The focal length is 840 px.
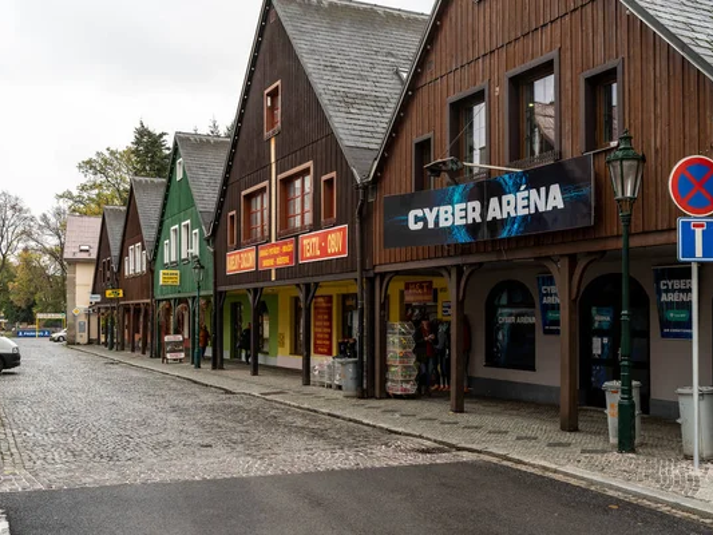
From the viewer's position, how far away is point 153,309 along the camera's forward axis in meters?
39.5

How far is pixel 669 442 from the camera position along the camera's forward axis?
1150cm

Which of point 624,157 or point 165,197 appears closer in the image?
point 624,157

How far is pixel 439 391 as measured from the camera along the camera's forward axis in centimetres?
1938

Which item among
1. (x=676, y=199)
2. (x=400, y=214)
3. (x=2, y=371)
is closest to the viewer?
(x=676, y=199)

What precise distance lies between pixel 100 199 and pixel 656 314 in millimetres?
65620

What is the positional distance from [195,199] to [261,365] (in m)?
7.61

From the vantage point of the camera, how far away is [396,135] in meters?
17.4

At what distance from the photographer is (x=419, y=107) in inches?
653

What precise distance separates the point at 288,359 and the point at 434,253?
45.0 ft

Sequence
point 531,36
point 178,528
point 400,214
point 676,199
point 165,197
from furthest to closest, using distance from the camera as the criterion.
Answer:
point 165,197
point 400,214
point 531,36
point 676,199
point 178,528

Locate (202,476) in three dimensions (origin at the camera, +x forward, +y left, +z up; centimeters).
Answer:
(957, 175, -238)

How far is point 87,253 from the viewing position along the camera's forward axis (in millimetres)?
65317

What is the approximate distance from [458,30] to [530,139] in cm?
289

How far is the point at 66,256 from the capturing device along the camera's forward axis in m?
64.7

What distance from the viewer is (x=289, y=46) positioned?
75.6 ft

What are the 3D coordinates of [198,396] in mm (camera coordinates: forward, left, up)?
(19629, 3687, -3014)

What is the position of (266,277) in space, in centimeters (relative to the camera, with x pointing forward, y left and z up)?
(2421, 258, -29)

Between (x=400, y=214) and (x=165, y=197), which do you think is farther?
(x=165, y=197)

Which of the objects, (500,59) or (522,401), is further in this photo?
(522,401)

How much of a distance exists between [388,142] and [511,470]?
357 inches

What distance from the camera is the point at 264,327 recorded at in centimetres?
3104

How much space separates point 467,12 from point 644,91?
478 cm
